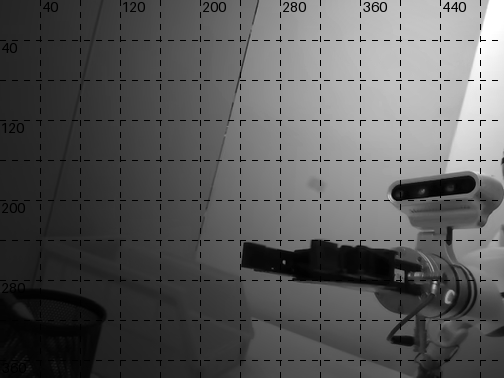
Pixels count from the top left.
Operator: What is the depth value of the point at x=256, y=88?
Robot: About 91.9cm
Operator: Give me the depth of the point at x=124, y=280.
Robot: About 48.2cm
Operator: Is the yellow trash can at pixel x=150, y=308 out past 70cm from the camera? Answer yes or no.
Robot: No
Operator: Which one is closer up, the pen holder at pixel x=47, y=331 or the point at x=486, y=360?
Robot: The pen holder at pixel x=47, y=331
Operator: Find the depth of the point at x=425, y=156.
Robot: About 82.3cm
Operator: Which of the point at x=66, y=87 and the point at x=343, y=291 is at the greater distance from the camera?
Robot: The point at x=343, y=291
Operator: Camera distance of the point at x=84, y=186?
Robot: About 59.4cm
